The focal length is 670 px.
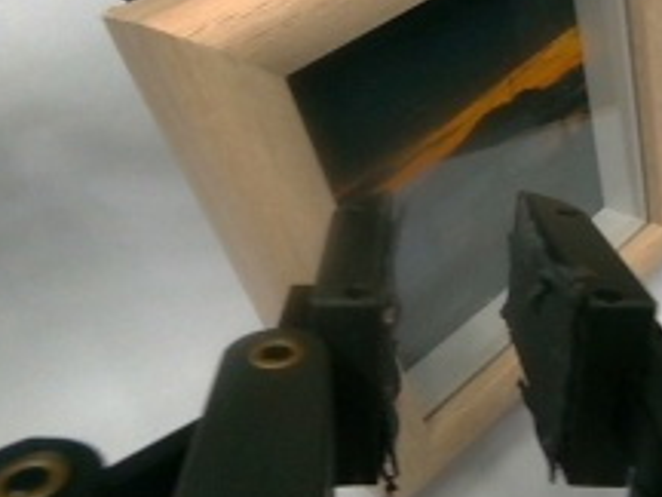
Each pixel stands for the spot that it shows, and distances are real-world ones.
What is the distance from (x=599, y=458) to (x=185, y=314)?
0.151 meters

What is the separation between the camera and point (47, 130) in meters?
0.264

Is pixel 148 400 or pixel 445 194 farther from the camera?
pixel 148 400

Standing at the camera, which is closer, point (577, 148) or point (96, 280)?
point (577, 148)

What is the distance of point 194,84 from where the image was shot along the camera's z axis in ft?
0.288

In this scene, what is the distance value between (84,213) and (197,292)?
0.056m

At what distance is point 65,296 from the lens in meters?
0.217

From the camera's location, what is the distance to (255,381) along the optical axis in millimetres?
68

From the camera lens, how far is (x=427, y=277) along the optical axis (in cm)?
15.0

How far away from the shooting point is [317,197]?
9.9cm

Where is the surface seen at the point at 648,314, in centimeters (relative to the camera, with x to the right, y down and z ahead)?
(3.4, 0.7, 7.0)

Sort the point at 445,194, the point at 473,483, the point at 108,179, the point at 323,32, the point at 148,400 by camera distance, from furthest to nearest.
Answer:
the point at 108,179
the point at 148,400
the point at 473,483
the point at 445,194
the point at 323,32

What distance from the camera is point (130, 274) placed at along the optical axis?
0.718 feet

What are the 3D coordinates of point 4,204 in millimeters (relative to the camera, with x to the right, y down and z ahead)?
(-114, -16, 242)

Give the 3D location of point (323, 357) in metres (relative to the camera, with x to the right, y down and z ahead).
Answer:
(-0.001, 0.012, 0.072)

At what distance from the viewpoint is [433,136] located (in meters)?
0.142

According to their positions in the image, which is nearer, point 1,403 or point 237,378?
point 237,378

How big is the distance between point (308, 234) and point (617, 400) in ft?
0.160

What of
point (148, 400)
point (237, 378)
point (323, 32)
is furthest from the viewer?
point (148, 400)

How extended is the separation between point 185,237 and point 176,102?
0.137 m

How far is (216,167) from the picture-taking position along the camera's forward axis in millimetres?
95

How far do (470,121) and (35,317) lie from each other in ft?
0.483

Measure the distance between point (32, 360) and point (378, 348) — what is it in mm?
159
